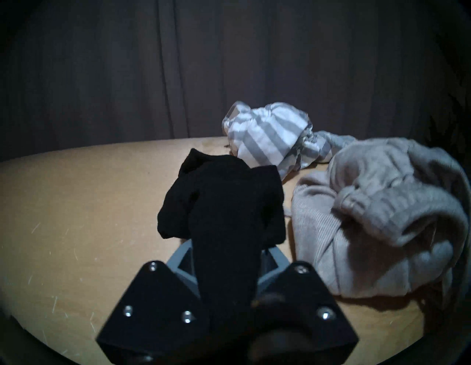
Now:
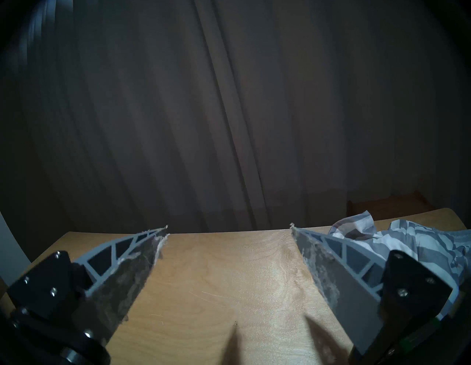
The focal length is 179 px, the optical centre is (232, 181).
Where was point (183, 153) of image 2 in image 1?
[116, 97]
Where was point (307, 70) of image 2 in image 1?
[239, 40]
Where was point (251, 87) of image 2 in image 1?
[189, 45]
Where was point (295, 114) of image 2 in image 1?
[224, 76]
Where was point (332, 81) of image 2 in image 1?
[258, 54]
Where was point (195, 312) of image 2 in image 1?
[115, 172]
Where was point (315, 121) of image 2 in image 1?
[240, 86]
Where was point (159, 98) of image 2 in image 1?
[102, 42]
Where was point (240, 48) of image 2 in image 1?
[186, 11]
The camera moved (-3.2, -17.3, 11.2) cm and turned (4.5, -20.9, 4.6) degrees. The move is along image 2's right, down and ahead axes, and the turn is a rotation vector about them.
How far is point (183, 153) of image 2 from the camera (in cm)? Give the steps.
Same point in image 1: (116, 97)
Lens distortion: too large to triangulate
Estimated depth ~ 88.8 cm
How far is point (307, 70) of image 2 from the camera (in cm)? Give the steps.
Same point in image 1: (239, 40)
Lens distortion: too large to triangulate
Estimated depth ~ 65.1 cm
